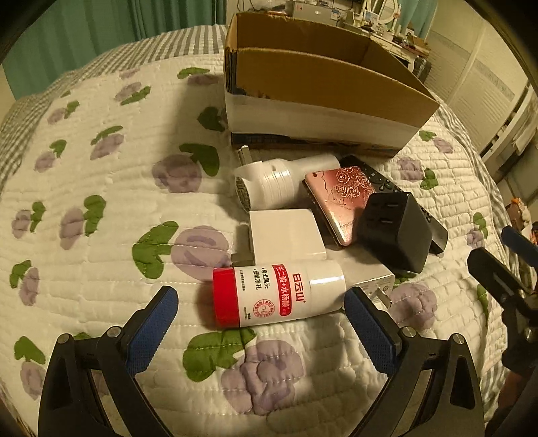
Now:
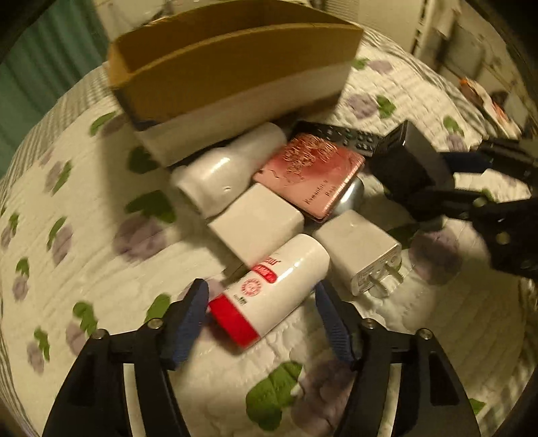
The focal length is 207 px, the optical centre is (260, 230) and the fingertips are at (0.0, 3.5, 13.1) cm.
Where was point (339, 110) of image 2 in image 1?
[389, 163]
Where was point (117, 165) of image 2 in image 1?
[189, 112]
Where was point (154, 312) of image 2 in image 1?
[156, 232]
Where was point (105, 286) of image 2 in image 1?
[127, 194]
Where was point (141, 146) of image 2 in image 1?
[216, 108]
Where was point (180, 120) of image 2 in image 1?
[264, 102]
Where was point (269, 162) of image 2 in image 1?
[324, 173]
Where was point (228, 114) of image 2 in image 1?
[302, 118]
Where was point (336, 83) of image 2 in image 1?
[399, 141]
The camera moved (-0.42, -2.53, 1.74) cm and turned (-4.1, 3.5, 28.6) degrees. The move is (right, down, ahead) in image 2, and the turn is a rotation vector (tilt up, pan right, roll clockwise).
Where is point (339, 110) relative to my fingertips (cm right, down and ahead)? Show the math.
Same point in image 1: (389, 163)
Lens distortion: too large to triangulate
Depth by eye ~ 19.8 cm
Right of the camera ~ 9.0 cm
Down from the camera ~ -13.9 cm
From the fingertips = (right, down, depth) - fingertips = (9.0, -13.9, 19.8) - (0.0, 3.5, 13.1) = (9.0, -17.4, 6.7) cm
Between the fingers? no
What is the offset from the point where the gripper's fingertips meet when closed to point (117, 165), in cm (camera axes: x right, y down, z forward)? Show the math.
Same point in image 1: (189, 112)
Lens distortion: significant, but it mostly cancels in the depth
Corrected for the turn = (189, 112) rotated by (4.1, -3.5, -28.6) degrees = (116, 144)
Disparity in y = 144 - 165 = -21 px
Pixels from centre = 144 - 230 = -86 px
Depth = (focal length * move down - pixels from centre * move ahead) / disparity = (207 * (-2.53) - (-86) * 1.74) / (-21) = (-523.71 - (-149.64)) / (-21) = -374.07 / (-21) = 17.8 cm
Right of the camera ~ -15.7 cm
Down from the camera ~ -7.0 cm
From the fingertips = (right, down, depth) - fingertips = (-15.7, -7.0, 17.8) - (0.0, 3.5, 13.1) = (-15.7, -10.5, 4.7) cm
Between the fingers? no
